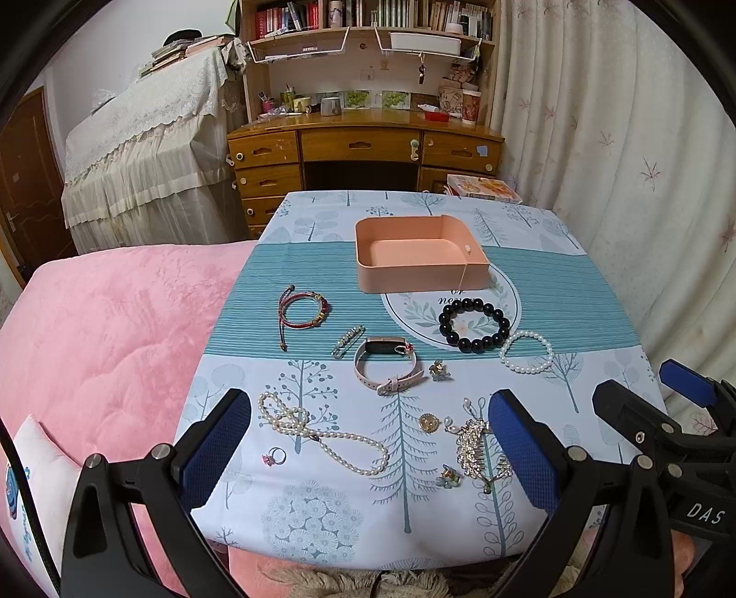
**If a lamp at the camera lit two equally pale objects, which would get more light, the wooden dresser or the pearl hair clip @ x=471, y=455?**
the pearl hair clip

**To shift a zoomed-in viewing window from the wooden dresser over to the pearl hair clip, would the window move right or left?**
right

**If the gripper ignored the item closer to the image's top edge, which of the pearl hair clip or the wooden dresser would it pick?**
the pearl hair clip

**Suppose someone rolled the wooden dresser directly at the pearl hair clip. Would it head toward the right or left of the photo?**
right

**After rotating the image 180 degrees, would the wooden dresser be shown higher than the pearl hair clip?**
no

